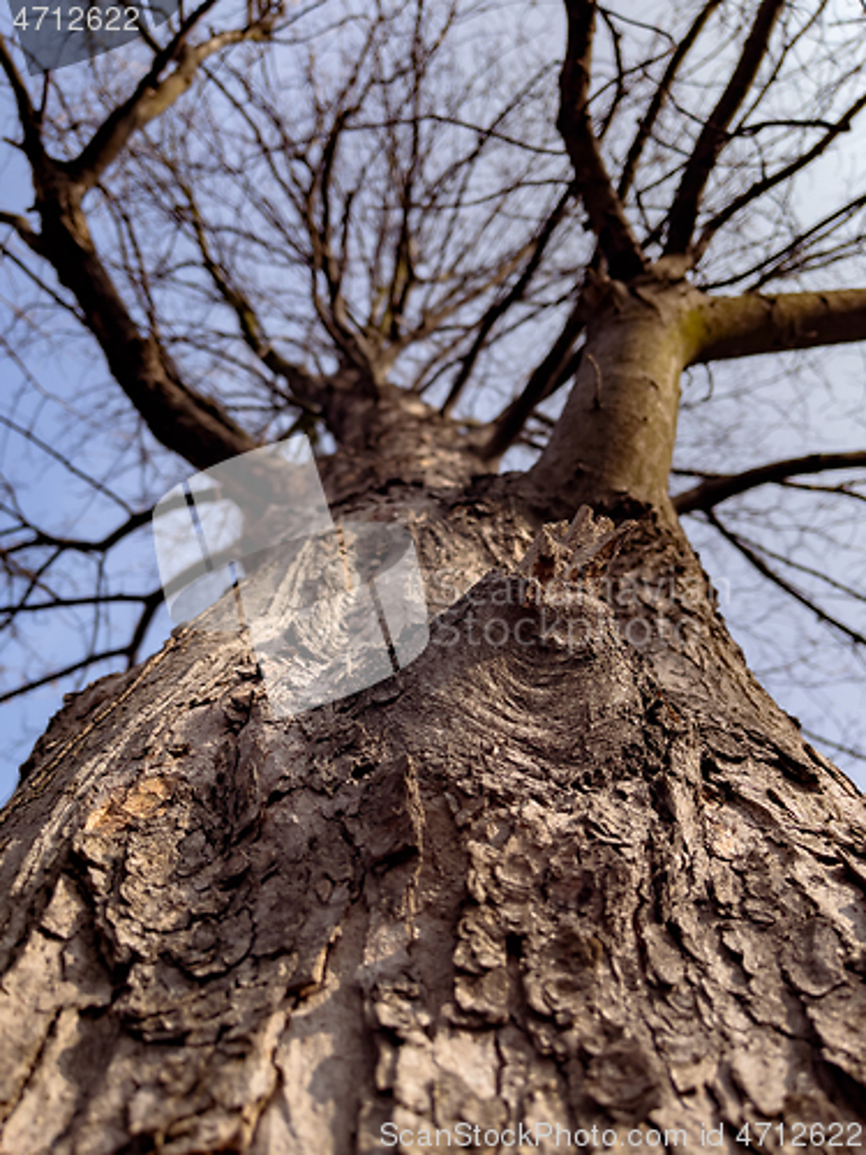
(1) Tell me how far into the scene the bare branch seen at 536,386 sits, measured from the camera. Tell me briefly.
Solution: Measured from the camera, the bare branch seen at 536,386 is 1.58 m away.
